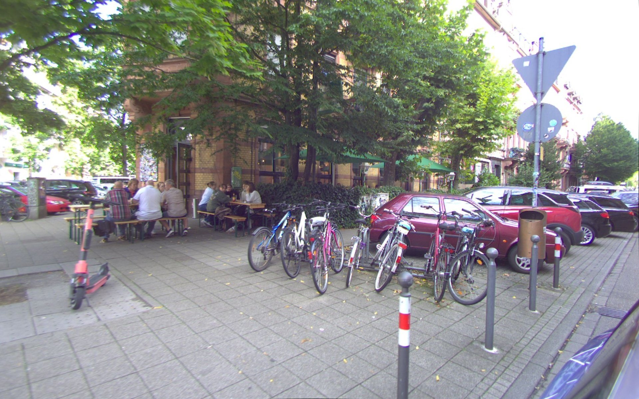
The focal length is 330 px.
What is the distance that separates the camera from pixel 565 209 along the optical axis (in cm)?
777

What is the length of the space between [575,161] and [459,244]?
6898 cm

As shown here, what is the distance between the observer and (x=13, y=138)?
110ft

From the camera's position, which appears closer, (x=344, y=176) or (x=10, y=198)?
(x=10, y=198)

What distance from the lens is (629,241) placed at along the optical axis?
10.6 m

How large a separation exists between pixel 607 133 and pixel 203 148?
6173 cm

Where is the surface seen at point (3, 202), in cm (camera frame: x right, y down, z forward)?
(-1020, 23, 1079)

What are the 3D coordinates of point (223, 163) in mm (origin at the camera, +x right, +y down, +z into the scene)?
(-3326, -1146, 11991)

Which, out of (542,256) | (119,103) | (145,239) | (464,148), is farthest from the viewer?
(464,148)

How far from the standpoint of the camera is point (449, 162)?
1967 cm

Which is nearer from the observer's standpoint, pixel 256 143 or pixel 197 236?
pixel 197 236

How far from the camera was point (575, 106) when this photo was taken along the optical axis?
55.9 metres

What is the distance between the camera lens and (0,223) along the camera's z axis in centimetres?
1042

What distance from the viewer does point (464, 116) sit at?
1715 centimetres

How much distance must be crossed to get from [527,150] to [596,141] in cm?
2650

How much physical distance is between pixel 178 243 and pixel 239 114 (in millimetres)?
3023

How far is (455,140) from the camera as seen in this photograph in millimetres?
18391

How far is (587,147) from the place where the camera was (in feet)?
169

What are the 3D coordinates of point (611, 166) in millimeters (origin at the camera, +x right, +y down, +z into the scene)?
(45758, -4422, 51008)

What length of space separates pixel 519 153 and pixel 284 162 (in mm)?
31414

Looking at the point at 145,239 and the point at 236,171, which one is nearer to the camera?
the point at 145,239

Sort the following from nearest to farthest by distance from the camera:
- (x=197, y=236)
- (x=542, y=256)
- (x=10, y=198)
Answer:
(x=542, y=256)
(x=197, y=236)
(x=10, y=198)

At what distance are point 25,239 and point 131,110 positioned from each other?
5.96 meters
